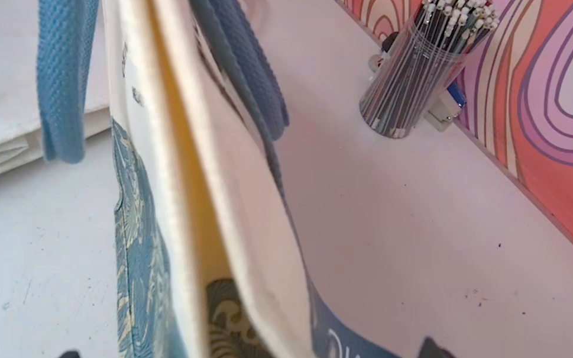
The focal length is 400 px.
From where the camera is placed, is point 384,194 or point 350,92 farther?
point 350,92

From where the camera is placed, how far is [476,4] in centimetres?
42.7

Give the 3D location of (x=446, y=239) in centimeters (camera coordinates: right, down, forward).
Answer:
(19.4, 6.7, 50.9)

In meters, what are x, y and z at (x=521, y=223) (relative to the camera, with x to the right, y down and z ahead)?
(0.309, 0.053, 0.555)

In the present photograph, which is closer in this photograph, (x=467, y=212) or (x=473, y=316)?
(x=473, y=316)

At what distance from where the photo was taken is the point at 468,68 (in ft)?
1.993

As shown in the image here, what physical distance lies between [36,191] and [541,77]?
0.629m

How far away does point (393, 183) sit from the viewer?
0.530 meters

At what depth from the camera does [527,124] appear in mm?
579

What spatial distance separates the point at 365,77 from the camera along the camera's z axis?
615mm

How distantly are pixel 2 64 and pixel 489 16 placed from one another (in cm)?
52.8

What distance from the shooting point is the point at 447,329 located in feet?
1.485

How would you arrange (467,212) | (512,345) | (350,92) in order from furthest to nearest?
1. (350,92)
2. (467,212)
3. (512,345)

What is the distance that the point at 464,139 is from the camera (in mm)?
604

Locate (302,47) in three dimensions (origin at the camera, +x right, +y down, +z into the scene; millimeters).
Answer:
(23, -195, 614)

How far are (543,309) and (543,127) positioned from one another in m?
0.223

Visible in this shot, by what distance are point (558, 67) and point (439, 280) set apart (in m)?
0.300

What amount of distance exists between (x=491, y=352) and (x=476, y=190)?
19.6cm

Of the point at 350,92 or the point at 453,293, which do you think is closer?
the point at 453,293

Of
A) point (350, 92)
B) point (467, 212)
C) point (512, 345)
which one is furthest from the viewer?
point (350, 92)

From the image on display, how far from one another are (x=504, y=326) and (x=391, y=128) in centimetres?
25.1

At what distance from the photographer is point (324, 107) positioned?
564 millimetres

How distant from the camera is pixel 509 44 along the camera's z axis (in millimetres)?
553
